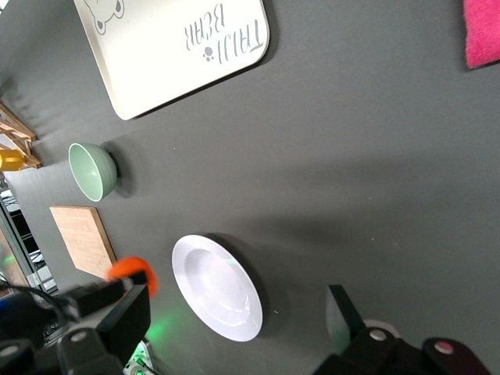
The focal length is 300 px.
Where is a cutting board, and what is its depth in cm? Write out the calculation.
Location: (80, 226)
Edges: (72, 206), (101, 276)
Span in the image = sqrt((101 - 72)^2 + (276 - 206)^2) = 76 px
Physical span ≈ 23.9 cm
Distance = focal length * physical span / span in the image = 300 * 23.9 / 76 = 94.3 cm
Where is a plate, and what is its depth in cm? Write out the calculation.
Location: (216, 287)
Edges: (182, 238), (252, 339)
Span in the image = sqrt((252 - 182)^2 + (339 - 238)^2) = 123 px
Physical span ≈ 21.7 cm
Distance = focal length * physical span / span in the image = 300 * 21.7 / 123 = 52.9 cm
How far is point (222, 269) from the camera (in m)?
0.552
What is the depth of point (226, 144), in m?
0.455
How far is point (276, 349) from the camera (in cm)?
55.4
